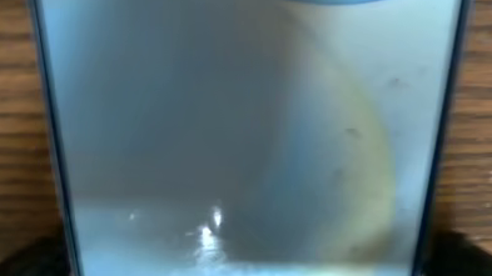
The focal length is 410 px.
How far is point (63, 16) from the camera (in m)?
0.071
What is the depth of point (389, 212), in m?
0.084
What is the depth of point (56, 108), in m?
0.078
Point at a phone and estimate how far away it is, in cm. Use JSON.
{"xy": [251, 13], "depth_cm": 7.1}
